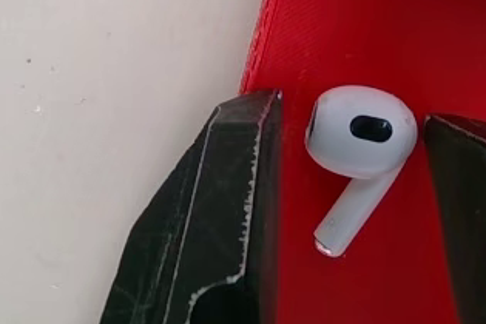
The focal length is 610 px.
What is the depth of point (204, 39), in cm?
10.6
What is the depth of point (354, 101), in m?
0.10
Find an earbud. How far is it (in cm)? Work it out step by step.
Pixel: (360, 131)
Endpoints: (306, 144), (386, 191)
Span in pixels = sqrt((386 - 306)^2 + (191 - 144)^2) = 93 px
Actual span ≈ 1.6 cm
Distance from the camera = focal length * actual span / span in pixels = 610 * 1.6 / 93 = 10.5 cm
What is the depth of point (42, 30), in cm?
10.4
